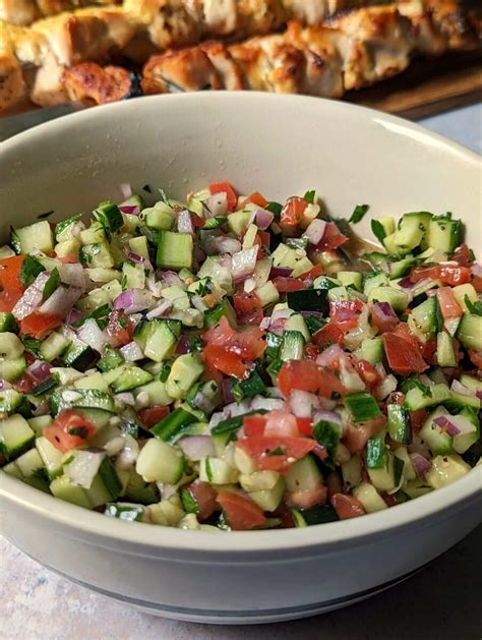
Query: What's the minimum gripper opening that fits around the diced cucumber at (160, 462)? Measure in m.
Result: 0.015 m
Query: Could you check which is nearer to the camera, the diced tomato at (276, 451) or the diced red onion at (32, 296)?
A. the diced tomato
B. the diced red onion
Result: A
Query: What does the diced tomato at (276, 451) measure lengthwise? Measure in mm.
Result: 23 mm
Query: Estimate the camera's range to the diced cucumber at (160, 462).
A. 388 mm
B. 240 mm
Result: A
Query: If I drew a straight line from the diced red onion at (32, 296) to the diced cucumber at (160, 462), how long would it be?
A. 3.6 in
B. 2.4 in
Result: A
